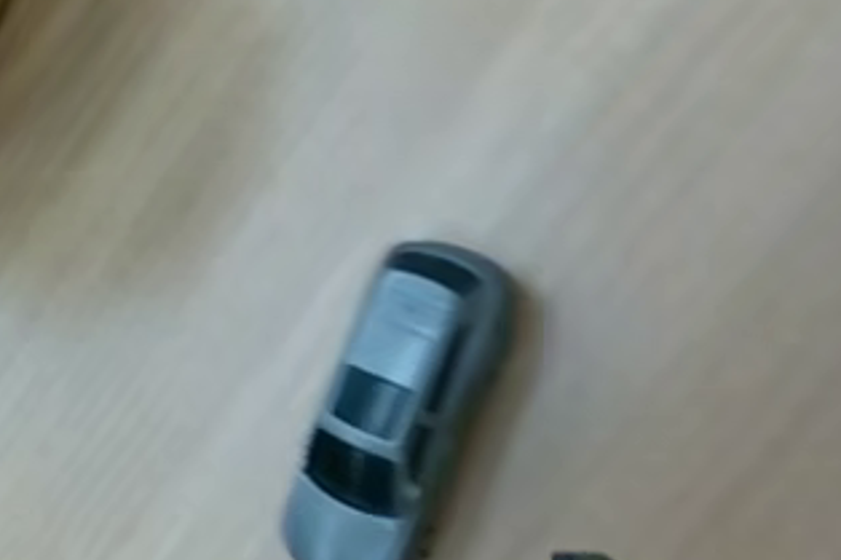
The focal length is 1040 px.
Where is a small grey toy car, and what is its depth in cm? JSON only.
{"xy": [429, 341], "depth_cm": 18.4}
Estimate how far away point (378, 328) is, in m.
0.189
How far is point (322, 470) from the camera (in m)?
0.191
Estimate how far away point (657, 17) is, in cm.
19.2
